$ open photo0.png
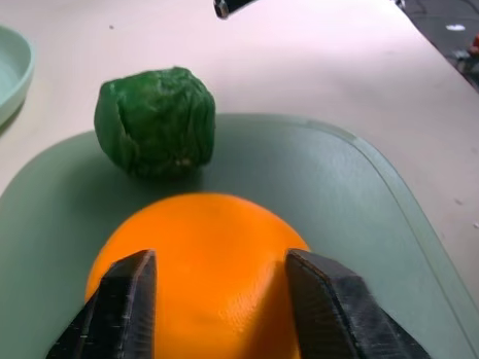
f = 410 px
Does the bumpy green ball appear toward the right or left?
Left.
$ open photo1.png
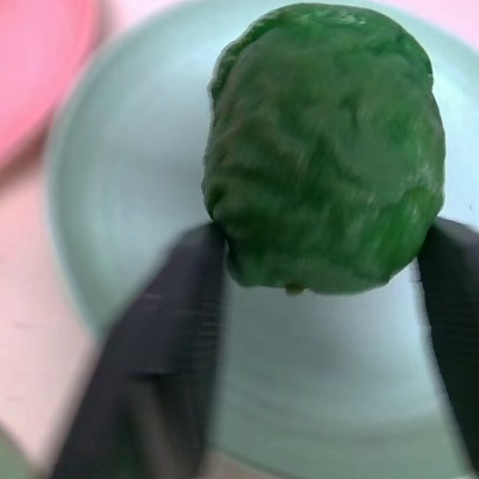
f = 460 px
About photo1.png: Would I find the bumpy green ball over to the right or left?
Right.
